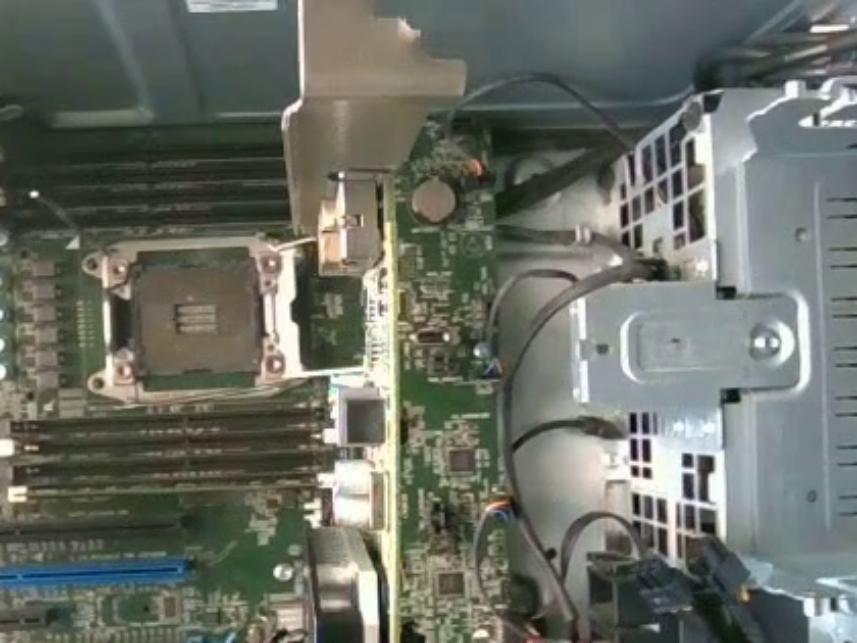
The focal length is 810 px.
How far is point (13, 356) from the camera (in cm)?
37.5
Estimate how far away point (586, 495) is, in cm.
39.7
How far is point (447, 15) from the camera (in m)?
0.28
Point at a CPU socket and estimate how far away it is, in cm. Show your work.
Pixel: (196, 309)
Endpoints: (103, 323), (291, 313)
Apparent span = sqrt((291 - 103)^2 + (323 - 313)^2) = 188 px
Real span ≈ 8.7 cm
Distance = focal length * real span / apparent span = 810 * 8.7 / 188 = 37.5 cm
